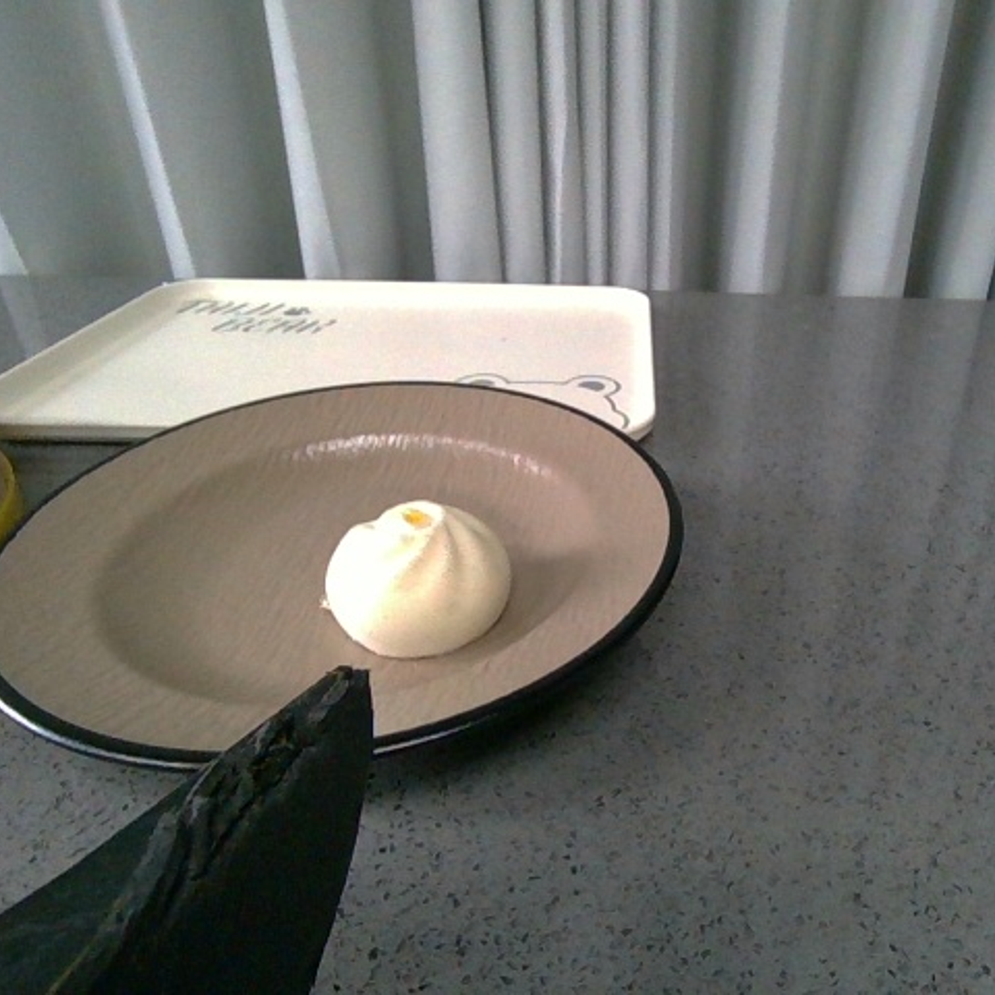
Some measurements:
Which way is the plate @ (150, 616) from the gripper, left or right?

Left

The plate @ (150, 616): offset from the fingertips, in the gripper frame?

16.3 cm left, 9.5 cm down, 13.8 cm forward

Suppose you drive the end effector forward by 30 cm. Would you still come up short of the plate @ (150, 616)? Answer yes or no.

No

